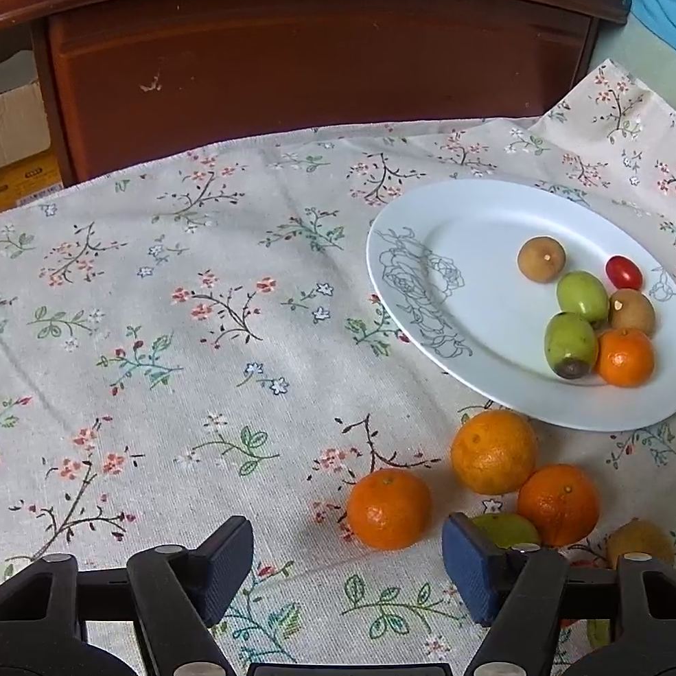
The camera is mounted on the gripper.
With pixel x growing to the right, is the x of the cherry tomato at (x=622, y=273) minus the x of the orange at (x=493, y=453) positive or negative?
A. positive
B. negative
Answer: A.
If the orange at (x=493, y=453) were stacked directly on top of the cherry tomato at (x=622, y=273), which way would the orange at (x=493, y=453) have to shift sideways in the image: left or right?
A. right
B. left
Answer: A.
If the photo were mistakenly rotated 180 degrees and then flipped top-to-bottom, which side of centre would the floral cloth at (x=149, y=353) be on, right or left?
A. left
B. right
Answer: B.
